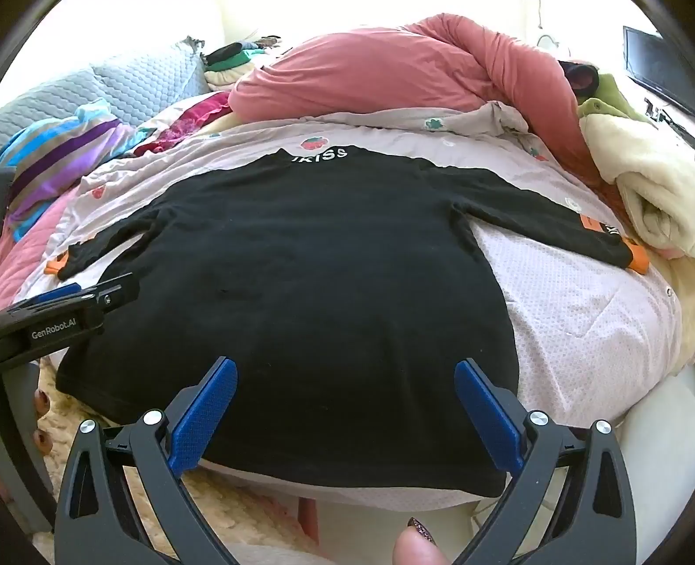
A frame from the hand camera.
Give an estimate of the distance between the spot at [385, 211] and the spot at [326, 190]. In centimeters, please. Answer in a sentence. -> The segment joining the spot at [385, 211] and the spot at [326, 190] has a length of 9.5 cm.
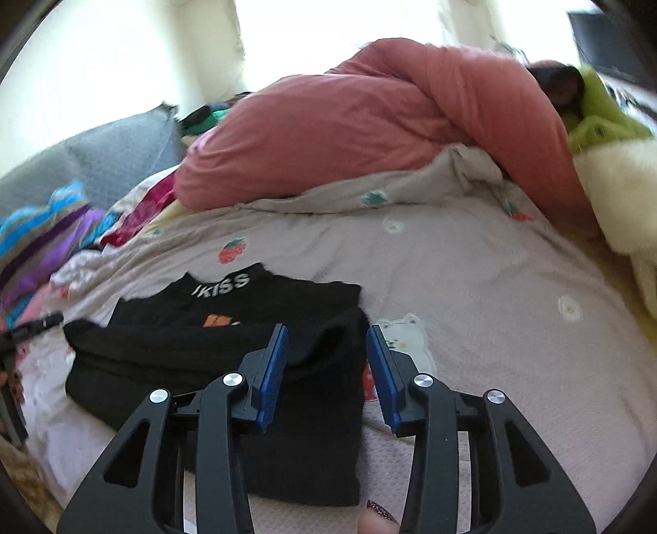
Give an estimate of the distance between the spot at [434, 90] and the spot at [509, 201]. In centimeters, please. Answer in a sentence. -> The segment joining the spot at [434, 90] and the spot at [509, 201] has a length of 23.7 cm.
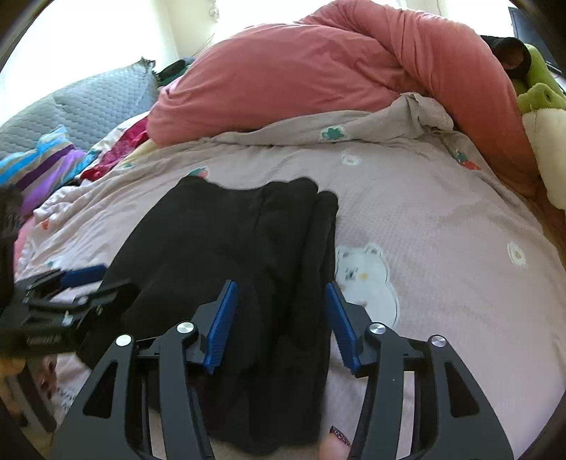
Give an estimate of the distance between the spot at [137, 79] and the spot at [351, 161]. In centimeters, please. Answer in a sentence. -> The segment joining the spot at [137, 79] and the spot at [351, 161] has a length of 186.6 cm.
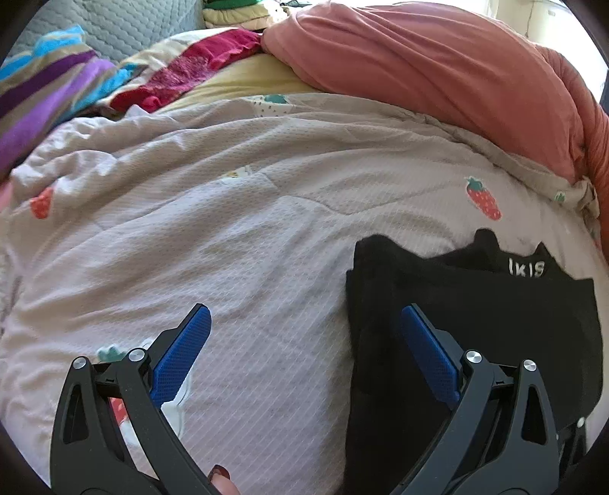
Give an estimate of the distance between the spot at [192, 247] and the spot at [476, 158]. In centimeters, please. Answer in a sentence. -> The segment joining the spot at [192, 247] and the spot at [476, 158] has a length of 41.5 cm.
